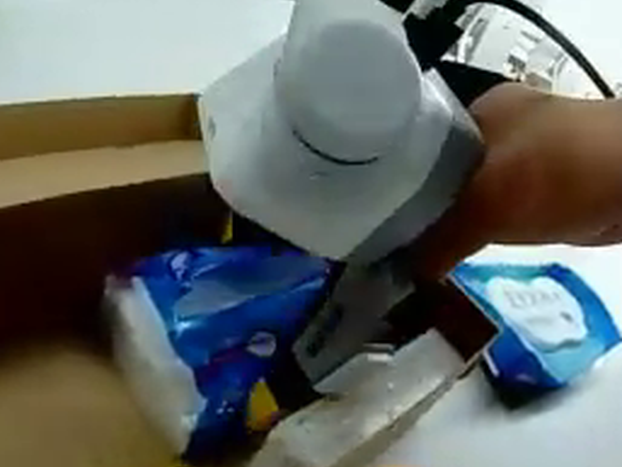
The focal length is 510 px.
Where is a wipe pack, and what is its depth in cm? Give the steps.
Location: (204, 318)
Edge pixels: (159, 426), (232, 246)
Span in pixels = √((232 − 159)² + (426 − 246)²) = 194 px
True span ≈ 9.5 cm
Depth = focal length × true span ÷ span in pixels = 510 × 9.5 ÷ 194 = 25.0 cm
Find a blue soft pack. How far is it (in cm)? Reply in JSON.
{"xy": [557, 327], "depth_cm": 35.8}
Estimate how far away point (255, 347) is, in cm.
23.9
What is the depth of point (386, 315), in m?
0.180
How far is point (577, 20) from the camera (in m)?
4.367
